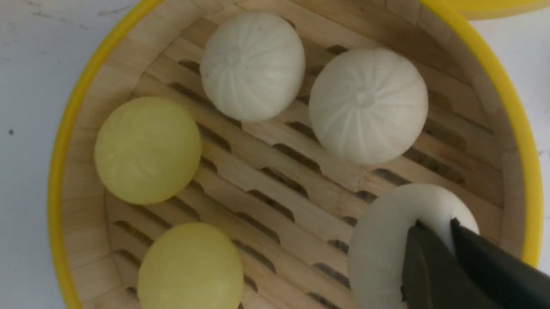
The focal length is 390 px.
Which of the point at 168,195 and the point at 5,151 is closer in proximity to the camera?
the point at 168,195

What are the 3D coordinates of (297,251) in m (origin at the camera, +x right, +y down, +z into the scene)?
(0.007, 0.047, 0.202)

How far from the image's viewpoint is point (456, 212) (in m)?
0.123

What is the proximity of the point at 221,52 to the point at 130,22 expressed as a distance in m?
0.050

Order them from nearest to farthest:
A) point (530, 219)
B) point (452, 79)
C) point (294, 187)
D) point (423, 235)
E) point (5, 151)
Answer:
point (423, 235) < point (530, 219) < point (452, 79) < point (294, 187) < point (5, 151)

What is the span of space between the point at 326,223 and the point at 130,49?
0.446 feet

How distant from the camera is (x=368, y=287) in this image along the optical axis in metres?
0.129

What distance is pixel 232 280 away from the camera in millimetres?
184

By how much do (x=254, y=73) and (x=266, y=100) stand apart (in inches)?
0.52

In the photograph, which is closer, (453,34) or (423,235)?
(423,235)

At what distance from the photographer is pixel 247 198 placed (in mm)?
211

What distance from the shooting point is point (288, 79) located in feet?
0.586

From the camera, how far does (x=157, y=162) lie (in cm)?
18.8

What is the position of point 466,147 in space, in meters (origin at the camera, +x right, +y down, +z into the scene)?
(0.083, -0.006, 0.178)

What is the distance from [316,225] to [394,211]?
2.93 inches

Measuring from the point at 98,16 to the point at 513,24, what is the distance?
0.258m

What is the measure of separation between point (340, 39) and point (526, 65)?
0.095 m

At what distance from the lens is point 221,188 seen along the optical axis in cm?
21.5

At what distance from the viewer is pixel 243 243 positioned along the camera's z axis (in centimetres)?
21.1

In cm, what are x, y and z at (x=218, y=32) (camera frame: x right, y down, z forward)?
(-3.0, -6.0, 18.2)

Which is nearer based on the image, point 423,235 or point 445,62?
point 423,235

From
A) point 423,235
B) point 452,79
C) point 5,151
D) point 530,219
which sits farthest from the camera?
point 5,151

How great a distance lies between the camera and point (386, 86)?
0.158m
